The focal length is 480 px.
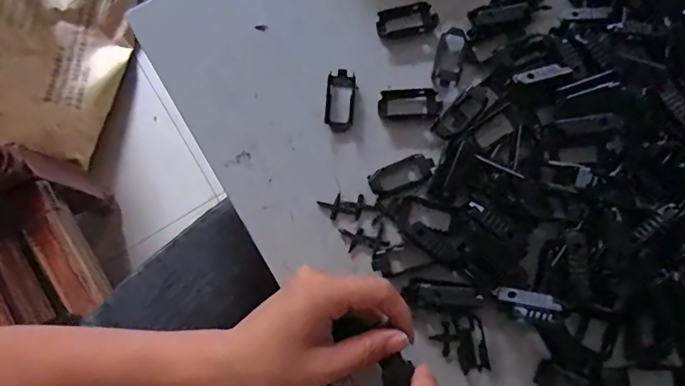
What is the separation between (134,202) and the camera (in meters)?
0.948

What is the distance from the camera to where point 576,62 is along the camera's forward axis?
0.369 meters

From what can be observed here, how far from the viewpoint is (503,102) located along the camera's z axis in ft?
1.215

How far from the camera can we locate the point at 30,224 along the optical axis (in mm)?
655

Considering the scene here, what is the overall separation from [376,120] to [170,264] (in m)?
0.253

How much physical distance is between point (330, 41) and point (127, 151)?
69.4 centimetres

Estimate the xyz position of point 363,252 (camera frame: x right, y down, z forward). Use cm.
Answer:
(1.5, 4.4, 35.6)

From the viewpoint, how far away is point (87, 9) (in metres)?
0.969

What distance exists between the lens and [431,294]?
1.134 ft

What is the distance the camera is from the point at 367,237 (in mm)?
359

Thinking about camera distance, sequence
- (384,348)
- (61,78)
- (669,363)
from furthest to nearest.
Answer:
(61,78) → (669,363) → (384,348)

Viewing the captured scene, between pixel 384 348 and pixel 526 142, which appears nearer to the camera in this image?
pixel 384 348

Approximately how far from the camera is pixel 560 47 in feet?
1.229

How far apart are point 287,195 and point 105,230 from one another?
2.268 feet

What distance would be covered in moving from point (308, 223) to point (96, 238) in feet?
2.331

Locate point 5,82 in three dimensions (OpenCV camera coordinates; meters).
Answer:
(-0.607, -0.200, 0.865)

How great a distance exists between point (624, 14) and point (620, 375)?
27.2cm

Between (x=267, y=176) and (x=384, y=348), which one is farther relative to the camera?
(x=267, y=176)

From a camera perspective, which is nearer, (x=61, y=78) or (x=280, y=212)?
(x=280, y=212)

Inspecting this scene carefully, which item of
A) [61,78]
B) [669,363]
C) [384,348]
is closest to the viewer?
[384,348]

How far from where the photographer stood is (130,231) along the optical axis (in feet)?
3.114

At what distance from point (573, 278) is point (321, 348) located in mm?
186

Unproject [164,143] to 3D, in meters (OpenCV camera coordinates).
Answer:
(-0.364, -0.101, 0.982)
